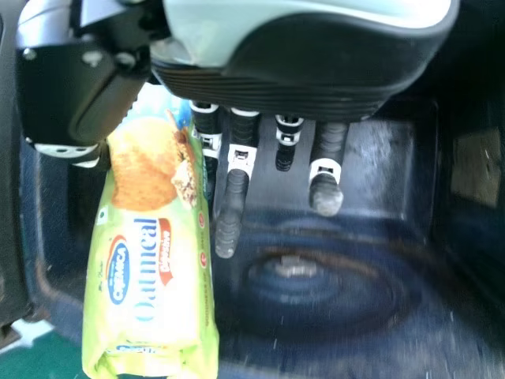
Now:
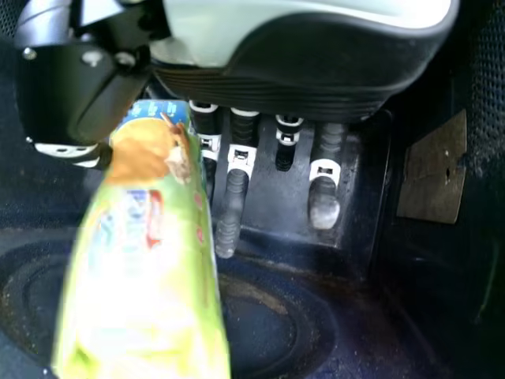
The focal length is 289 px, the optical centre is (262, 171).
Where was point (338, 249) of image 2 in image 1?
[403, 218]
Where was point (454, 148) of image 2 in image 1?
[491, 151]
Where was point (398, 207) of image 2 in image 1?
[452, 185]
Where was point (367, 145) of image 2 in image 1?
[418, 128]
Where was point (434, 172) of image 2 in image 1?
[478, 165]
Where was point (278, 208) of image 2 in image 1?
[351, 190]
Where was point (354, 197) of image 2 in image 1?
[412, 173]
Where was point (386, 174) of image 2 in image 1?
[437, 155]
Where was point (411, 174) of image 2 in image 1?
[460, 160]
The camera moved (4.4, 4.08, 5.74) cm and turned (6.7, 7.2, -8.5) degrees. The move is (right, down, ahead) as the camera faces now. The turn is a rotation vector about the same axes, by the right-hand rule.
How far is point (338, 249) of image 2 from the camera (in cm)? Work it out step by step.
Same point in image 1: (403, 218)
Lens distortion: too large to triangulate
Depth ≈ 28.8 cm
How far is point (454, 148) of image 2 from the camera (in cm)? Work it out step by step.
Same point in image 1: (491, 151)
Lens distortion: too large to triangulate
Depth ≈ 12.5 cm
